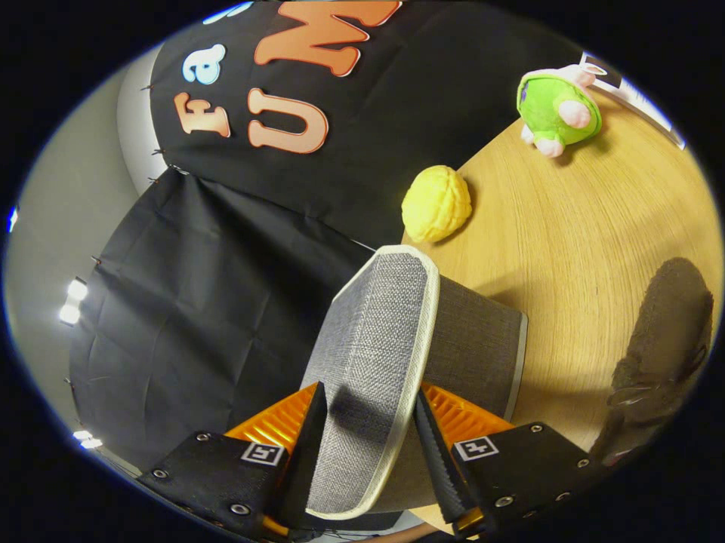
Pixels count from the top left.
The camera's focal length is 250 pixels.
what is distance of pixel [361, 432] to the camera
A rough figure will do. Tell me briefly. The z-distance from the camera to pixel [361, 432] is 10 centimeters.
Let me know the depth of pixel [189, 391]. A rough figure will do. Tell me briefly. Relative to the camera, pixel [189, 391] sits at a depth of 67 centimeters.
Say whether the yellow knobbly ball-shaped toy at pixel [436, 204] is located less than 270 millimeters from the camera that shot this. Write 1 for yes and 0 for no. 0
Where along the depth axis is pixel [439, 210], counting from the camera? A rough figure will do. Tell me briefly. Pixel [439, 210] appears at a camera distance of 39 centimeters.
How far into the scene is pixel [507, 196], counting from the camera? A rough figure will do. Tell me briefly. From the lens, pixel [507, 196] is about 33 centimeters away.
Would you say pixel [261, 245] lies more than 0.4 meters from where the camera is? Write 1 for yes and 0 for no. 1
